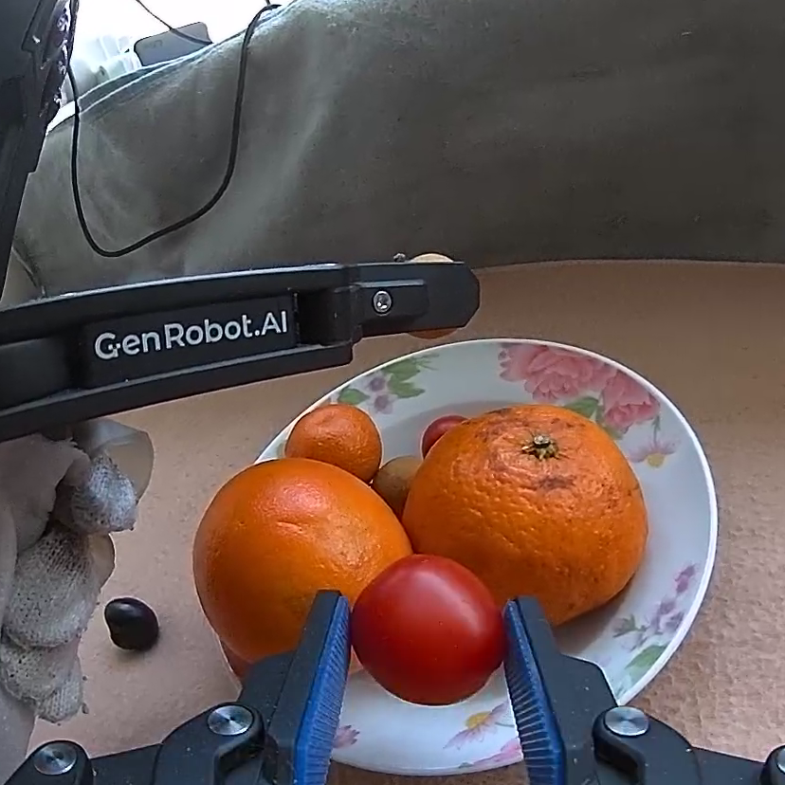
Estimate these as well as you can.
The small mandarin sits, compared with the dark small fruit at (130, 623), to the right in the photo.
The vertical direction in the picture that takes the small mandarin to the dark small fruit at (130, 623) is down.
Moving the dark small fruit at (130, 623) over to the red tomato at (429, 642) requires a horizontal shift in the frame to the right.
